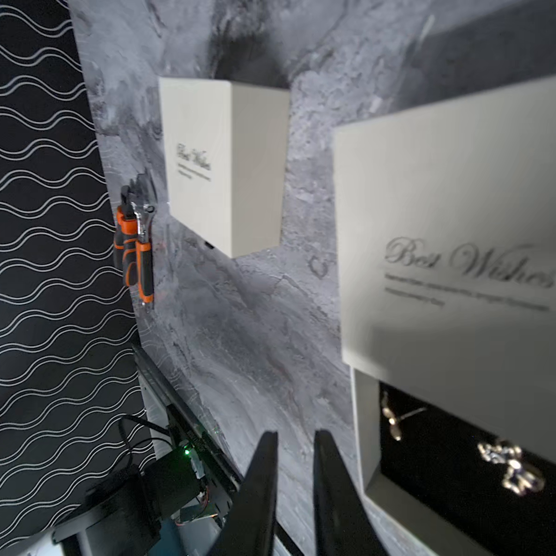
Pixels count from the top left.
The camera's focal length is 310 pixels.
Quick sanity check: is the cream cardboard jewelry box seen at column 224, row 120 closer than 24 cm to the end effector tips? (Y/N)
Y
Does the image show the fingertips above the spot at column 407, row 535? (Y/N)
Y
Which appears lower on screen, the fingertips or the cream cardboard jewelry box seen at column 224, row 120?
the fingertips
